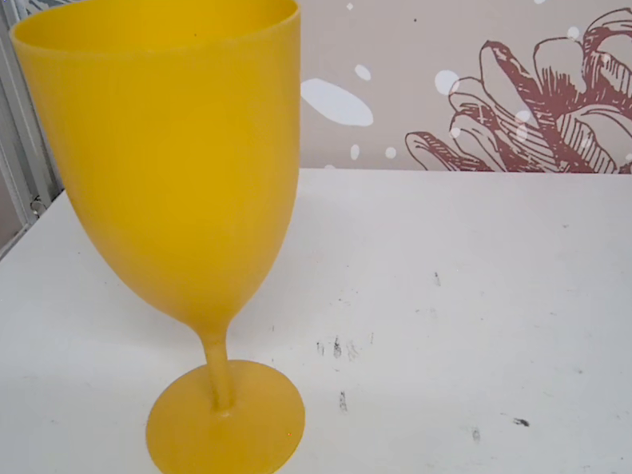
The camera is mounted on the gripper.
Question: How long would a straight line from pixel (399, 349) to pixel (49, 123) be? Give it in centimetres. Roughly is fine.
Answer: 20

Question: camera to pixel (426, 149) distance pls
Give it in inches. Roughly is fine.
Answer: 19

